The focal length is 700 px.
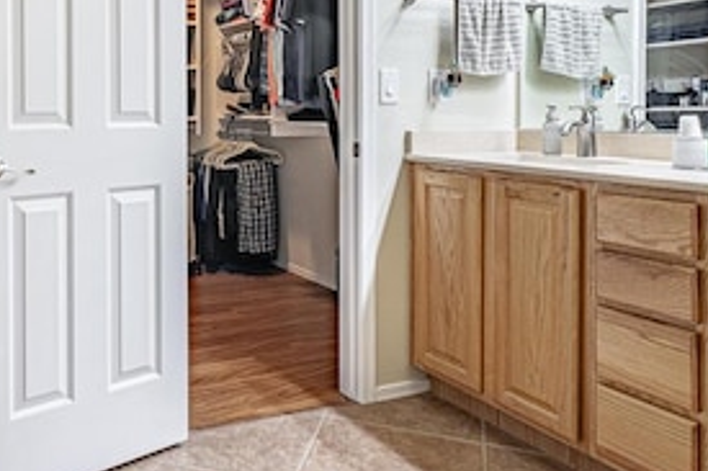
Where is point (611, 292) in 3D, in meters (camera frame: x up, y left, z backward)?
(-0.13, -0.63, -2.11)

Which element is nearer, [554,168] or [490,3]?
[554,168]

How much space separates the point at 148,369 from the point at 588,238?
1.29 m

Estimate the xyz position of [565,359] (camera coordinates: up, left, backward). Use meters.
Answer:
(-0.32, -0.55, -2.26)

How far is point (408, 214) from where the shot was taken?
107 inches

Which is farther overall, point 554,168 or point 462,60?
point 462,60

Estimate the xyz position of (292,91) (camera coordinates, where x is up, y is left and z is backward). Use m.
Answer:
(0.79, 0.35, -3.79)

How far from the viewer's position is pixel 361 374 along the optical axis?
2695 millimetres

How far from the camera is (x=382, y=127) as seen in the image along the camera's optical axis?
8.52ft

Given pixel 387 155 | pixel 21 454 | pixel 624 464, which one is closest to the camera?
pixel 21 454

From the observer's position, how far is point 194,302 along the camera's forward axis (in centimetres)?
387

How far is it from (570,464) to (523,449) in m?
0.14

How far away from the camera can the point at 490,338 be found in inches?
98.1

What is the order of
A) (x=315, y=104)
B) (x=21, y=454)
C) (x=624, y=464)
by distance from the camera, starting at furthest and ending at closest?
(x=315, y=104) → (x=624, y=464) → (x=21, y=454)

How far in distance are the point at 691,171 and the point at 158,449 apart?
1.71 metres

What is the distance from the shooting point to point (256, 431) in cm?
240

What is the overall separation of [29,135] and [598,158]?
1949 mm

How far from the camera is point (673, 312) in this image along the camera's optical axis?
197cm

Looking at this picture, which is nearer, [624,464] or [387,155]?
[624,464]

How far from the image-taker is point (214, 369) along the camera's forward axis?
9.49ft

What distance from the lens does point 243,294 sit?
409 centimetres

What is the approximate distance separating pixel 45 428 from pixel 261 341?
4.98 feet

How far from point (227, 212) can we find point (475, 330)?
2.33 meters
